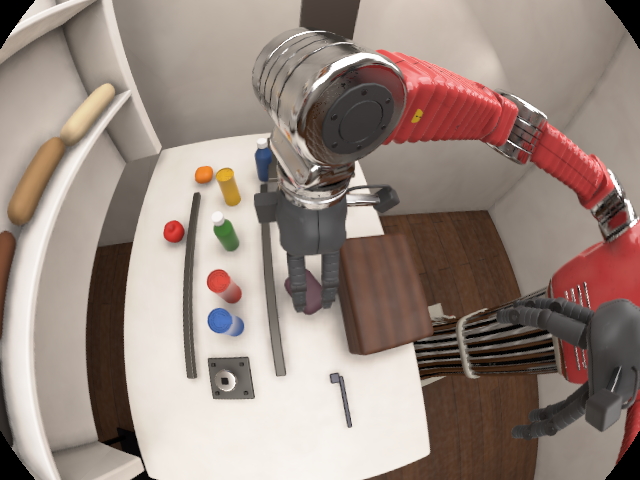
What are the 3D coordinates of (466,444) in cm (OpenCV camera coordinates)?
(108.5, 151.4, 90.0)

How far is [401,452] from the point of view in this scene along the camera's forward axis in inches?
12.26

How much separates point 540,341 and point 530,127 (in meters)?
0.530

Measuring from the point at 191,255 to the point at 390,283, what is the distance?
43.1 centimetres

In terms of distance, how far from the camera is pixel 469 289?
1482 millimetres

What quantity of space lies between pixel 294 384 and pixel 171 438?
32.7 cm

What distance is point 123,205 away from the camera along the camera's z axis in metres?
1.003

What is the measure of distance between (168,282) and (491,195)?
2.366 m

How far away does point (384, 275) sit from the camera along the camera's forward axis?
1.300 ft

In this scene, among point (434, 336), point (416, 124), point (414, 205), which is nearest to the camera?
point (416, 124)

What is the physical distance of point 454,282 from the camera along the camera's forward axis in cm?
149.8

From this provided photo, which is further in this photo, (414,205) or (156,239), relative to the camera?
(414,205)

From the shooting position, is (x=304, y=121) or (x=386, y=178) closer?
(x=304, y=121)

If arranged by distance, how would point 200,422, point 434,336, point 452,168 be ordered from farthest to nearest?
1. point 452,168
2. point 434,336
3. point 200,422

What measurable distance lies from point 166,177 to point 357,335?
27.10 inches

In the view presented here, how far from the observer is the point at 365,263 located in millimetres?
403

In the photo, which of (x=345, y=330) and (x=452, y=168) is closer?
(x=345, y=330)

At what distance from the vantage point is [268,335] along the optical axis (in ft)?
1.371

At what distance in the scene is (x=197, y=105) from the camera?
0.664 meters

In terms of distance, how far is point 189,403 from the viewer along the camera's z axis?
0.323 meters

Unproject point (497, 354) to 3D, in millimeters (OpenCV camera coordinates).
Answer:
(564, 364, 489)

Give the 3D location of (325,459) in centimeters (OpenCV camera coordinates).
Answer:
(1.1, 44.8, 30.2)

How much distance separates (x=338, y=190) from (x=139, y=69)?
2.950 feet
